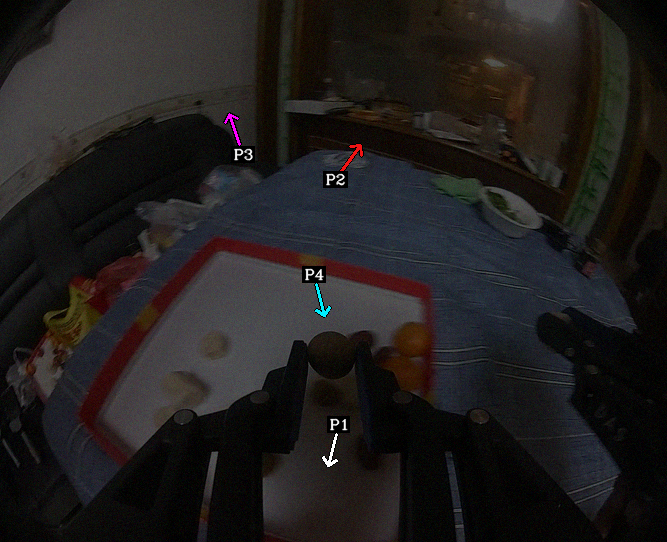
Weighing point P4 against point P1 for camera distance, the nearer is point P1.
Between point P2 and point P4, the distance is 839 mm.
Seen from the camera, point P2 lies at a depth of 867 mm.
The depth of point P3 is 1127 mm.
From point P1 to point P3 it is 1547 mm.
